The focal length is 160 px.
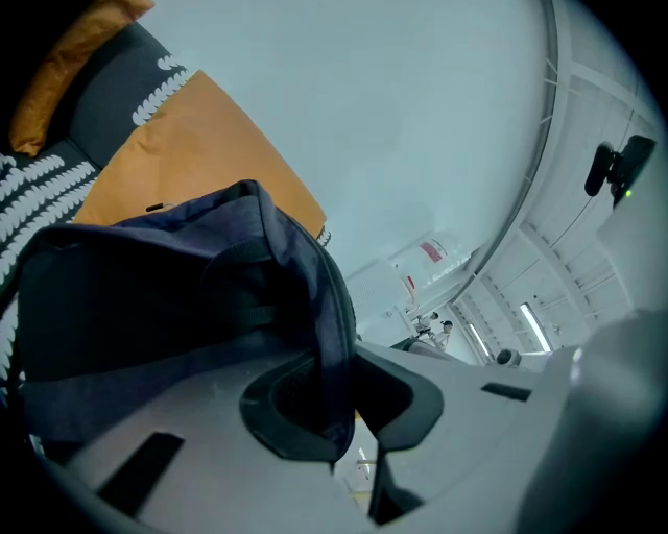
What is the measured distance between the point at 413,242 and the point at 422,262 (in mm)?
204

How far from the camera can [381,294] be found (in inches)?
36.48

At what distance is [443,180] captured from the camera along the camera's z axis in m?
0.715

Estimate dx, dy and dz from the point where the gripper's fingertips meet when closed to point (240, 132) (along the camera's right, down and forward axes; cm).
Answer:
(-19.2, -31.0, 10.9)

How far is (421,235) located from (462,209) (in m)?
0.430

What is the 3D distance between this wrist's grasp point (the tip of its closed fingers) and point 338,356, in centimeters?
2.7

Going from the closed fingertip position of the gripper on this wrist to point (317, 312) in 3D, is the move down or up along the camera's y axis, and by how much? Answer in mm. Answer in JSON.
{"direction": "up", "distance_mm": 27}

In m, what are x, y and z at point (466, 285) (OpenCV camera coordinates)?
(3.662, 0.535, 3.699)

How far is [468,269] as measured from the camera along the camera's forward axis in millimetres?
3130

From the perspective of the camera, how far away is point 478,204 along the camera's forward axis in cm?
101.9

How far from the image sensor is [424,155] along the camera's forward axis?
569mm

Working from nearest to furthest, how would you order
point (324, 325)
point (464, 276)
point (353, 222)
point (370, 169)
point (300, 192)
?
1. point (324, 325)
2. point (300, 192)
3. point (370, 169)
4. point (353, 222)
5. point (464, 276)

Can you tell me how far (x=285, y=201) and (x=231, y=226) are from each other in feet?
0.904

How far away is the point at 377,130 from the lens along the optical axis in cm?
44.2

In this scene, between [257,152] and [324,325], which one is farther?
[257,152]

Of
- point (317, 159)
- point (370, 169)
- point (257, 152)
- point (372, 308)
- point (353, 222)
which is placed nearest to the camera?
point (257, 152)

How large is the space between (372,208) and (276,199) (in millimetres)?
503

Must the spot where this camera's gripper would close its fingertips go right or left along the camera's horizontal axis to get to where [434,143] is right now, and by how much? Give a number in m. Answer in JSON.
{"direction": "right", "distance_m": 0.433}

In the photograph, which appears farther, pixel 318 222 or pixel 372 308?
pixel 372 308

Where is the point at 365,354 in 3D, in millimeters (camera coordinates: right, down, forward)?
(17, 51, 83)

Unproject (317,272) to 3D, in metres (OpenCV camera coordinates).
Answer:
(-0.011, 0.004, 0.095)

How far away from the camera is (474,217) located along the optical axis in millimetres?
1138

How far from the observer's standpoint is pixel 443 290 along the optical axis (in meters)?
3.337

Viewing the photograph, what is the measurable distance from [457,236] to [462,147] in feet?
1.804

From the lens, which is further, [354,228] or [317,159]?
[354,228]

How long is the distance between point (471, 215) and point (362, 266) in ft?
3.605

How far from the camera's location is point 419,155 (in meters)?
0.562
